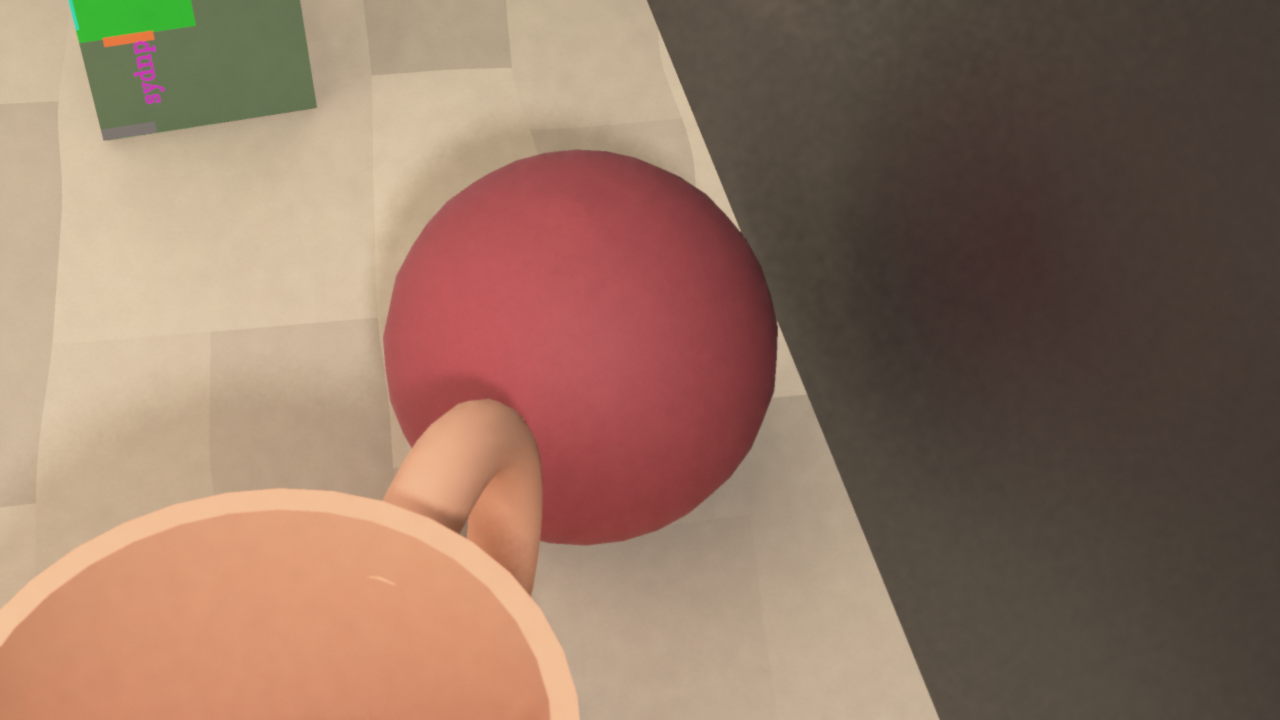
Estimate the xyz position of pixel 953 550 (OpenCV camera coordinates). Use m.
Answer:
(0.041, 0.025, 0.323)

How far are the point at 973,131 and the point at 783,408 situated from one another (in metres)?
0.12

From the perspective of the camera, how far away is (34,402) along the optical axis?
390 mm

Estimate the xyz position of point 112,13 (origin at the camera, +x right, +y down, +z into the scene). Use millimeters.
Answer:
(-87, -57, 408)

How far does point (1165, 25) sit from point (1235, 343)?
2.9 centimetres

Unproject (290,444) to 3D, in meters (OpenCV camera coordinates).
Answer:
(-0.054, 0.013, 0.384)

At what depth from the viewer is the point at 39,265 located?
1.345ft

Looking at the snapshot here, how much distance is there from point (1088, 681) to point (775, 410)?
11.5 centimetres

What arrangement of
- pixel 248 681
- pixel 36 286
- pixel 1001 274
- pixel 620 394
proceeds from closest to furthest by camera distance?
pixel 1001 274
pixel 248 681
pixel 620 394
pixel 36 286

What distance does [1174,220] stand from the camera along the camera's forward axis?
0.740 ft

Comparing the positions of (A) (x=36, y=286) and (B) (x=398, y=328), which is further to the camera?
(A) (x=36, y=286)

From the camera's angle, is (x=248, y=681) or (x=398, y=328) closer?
(x=248, y=681)

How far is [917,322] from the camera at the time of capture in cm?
31.7

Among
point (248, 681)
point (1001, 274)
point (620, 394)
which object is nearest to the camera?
point (1001, 274)

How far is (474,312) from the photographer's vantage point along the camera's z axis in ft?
1.09

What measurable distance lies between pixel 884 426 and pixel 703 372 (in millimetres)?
28

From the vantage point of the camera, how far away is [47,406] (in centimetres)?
39.0

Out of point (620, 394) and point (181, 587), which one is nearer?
point (181, 587)

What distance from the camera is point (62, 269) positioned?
1.342 feet

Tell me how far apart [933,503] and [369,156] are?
0.14 metres

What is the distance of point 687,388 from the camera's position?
0.34 metres

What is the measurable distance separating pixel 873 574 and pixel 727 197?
0.264 feet

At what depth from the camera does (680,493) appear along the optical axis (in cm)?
34.4
